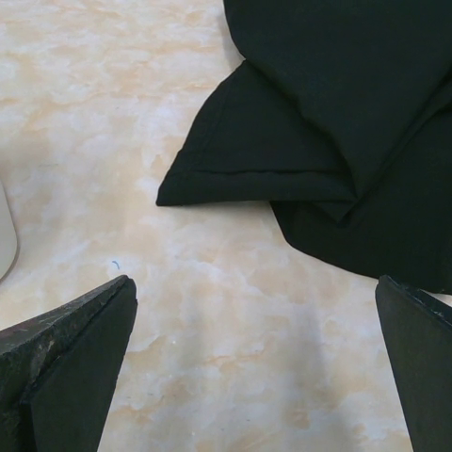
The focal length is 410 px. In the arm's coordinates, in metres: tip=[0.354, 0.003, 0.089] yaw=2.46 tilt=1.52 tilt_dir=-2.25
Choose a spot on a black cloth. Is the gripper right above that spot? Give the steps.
Black cloth: pixel (396, 122)
Spot straight below the gripper: (252, 357)
Error right in the picture ~ 0.070 m
Error up in the picture ~ 0.097 m
Picture right, in the arm's axes = (cos(yaw), sin(yaw)) = (cos(2.46), sin(2.46)) = (-0.777, 0.630)
Picture up, in the arm's axes = (-sin(yaw), cos(yaw)) = (-0.630, -0.777)
Move = error right * picture right + error up * picture up = 0.070 * (-0.777, 0.630) + 0.097 * (-0.630, -0.777) = (-0.116, -0.031) m
New position = tip + move = (0.354, 0.003) + (-0.116, -0.031) = (0.238, -0.028) m
Length of the move = sqrt((-0.116)**2 + (-0.031)**2) = 0.120 m
Lined up (within 0.02 m)? 0.120 >= 0.02, so no
